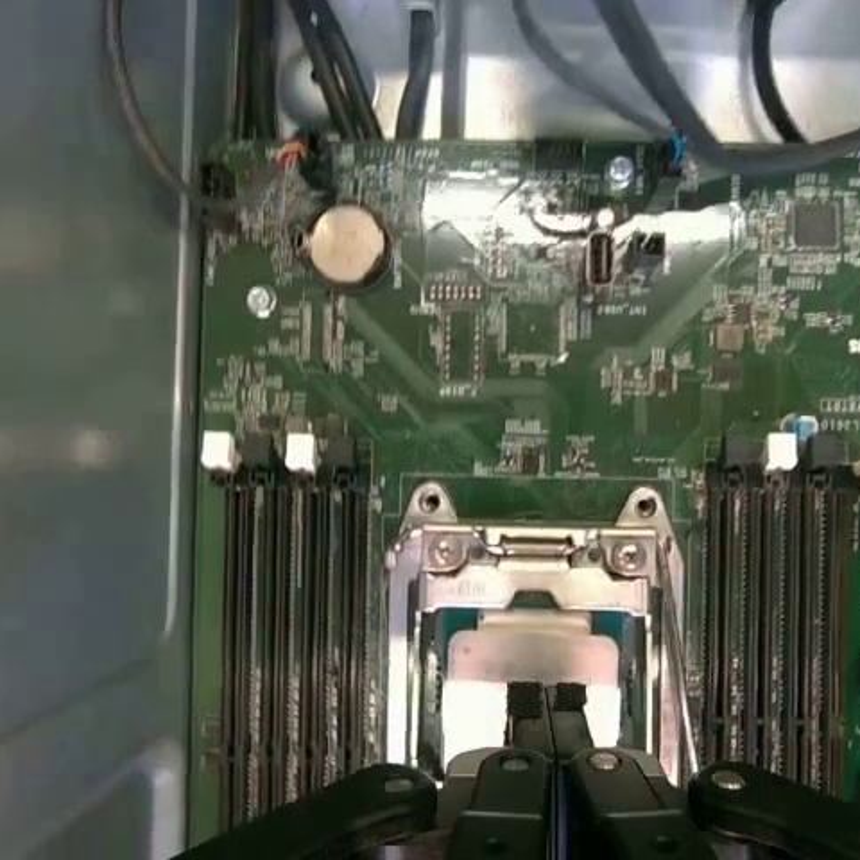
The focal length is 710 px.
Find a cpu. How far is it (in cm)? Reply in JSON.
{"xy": [524, 651], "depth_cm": 17.2}
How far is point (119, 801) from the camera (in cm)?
16.1
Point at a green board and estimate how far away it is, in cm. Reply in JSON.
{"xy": [533, 343], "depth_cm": 18.7}
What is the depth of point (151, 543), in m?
0.171
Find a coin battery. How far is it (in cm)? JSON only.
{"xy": [348, 244], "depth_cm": 18.3}
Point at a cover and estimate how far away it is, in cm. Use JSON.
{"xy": [533, 554], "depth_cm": 17.9}
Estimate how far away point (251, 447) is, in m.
0.170
